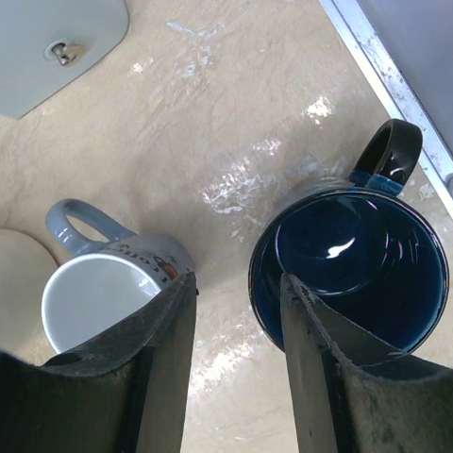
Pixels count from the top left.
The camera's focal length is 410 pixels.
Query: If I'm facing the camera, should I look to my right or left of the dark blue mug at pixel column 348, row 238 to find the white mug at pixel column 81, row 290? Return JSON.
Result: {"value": "right"}
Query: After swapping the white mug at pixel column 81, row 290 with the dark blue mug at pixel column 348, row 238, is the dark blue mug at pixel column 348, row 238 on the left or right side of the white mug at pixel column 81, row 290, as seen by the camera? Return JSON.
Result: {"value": "left"}
